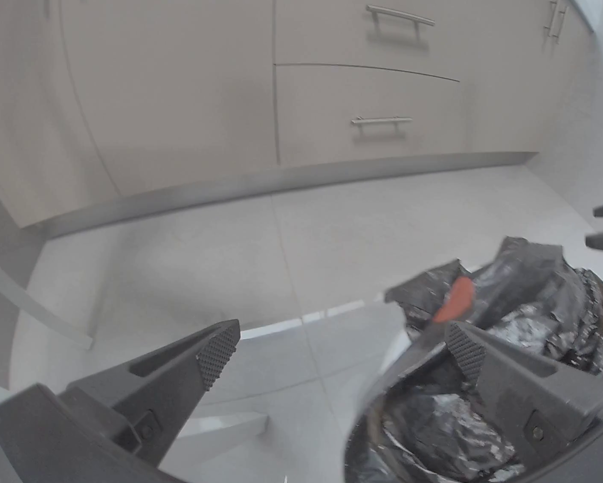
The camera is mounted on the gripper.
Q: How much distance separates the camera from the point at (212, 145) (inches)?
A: The distance from the camera to the point at (212, 145) is 16.0 inches.
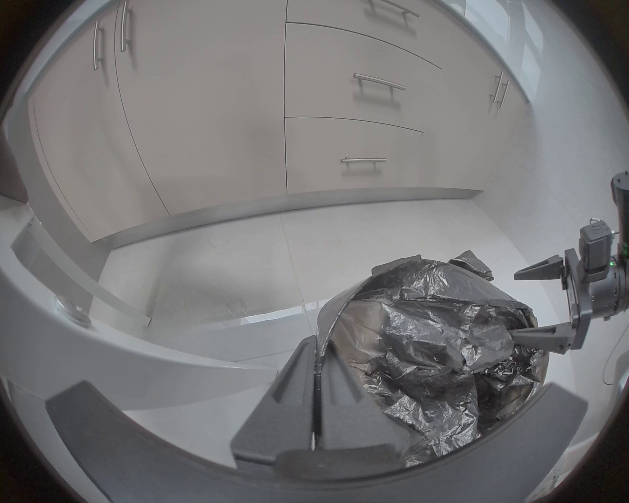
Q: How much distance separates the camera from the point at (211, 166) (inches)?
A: The distance from the camera to the point at (211, 166) is 14.4 inches.
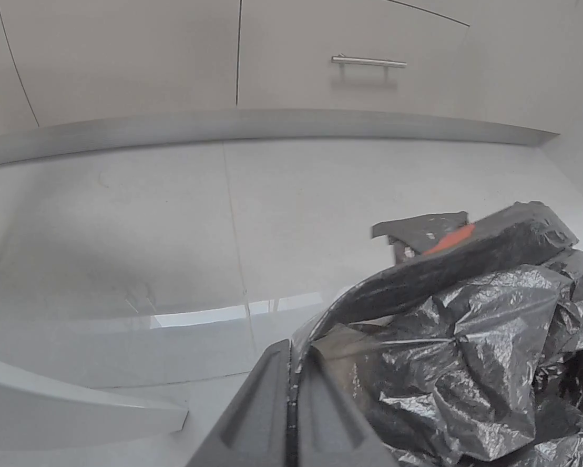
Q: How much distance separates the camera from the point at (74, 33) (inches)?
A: The distance from the camera to the point at (74, 33) is 10.4 inches.
